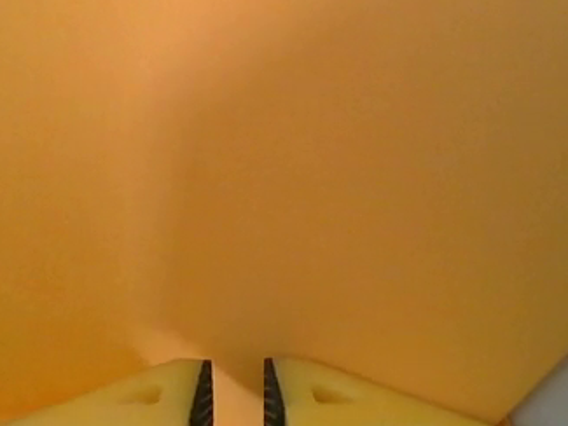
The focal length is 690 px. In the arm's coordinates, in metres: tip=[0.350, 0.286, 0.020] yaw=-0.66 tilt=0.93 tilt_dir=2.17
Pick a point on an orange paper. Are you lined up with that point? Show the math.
Orange paper: at (334, 37)
Where the gripper would land if lowered straight down: (254, 386)
Offset right in the image ≈ 0.010 m
Offset up in the image ≈ 0.049 m
Image right, in the arm's axes = (cos(yaw), sin(yaw)) = (cos(-0.66), sin(-0.66)) = (0.790, -0.613)
Image up, in the arm's axes = (-sin(yaw), cos(yaw)) = (0.613, 0.790)
Move = offset right × image right + offset up × image up = 0.010 × (0.790, -0.613) + 0.049 × (0.613, 0.790) = (0.038, 0.033) m
Target = tip + move = (0.350, 0.286) + (0.038, 0.033) = (0.388, 0.319) m
Distance to move = √(0.038² + 0.033²) = 0.050 m
Lined up (within 0.02 m)? 0.050 ≥ 0.02, so no
